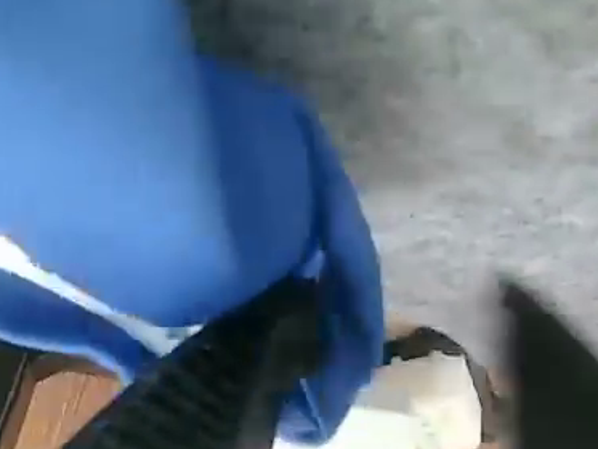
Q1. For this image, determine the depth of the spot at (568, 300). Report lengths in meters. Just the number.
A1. 0.177

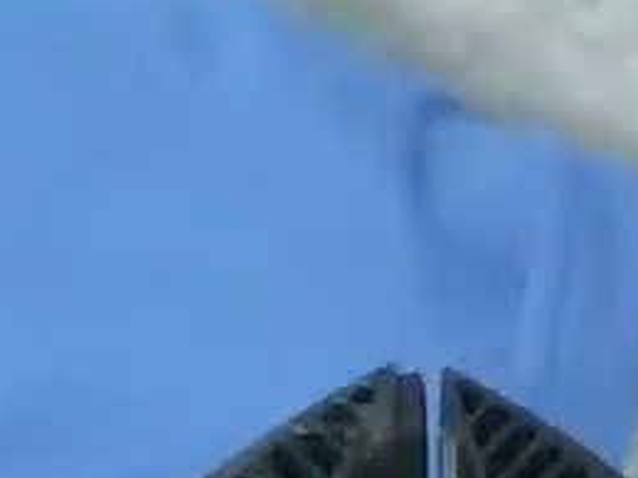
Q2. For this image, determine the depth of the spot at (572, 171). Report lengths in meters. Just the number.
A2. 0.187

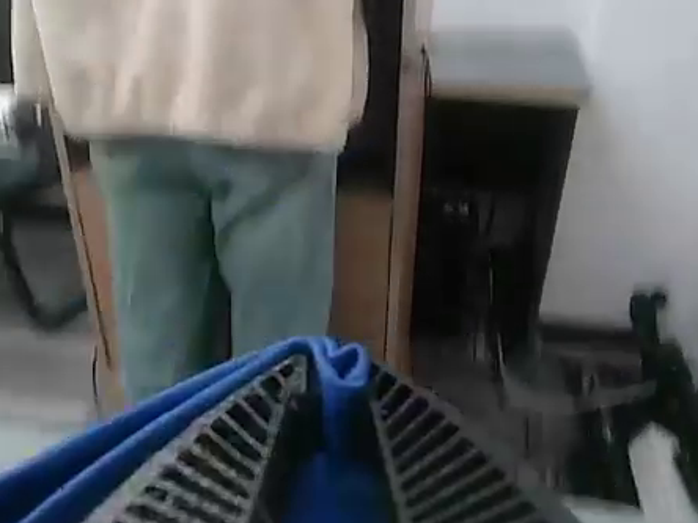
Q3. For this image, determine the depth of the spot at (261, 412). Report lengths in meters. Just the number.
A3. 0.115

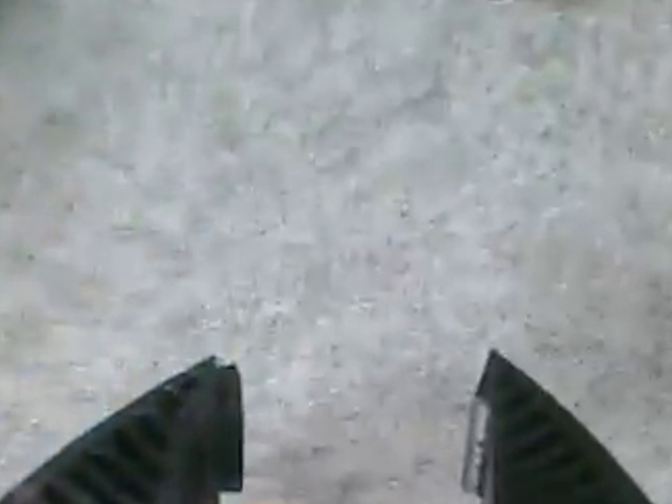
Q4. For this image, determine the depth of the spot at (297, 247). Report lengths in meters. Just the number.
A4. 0.208

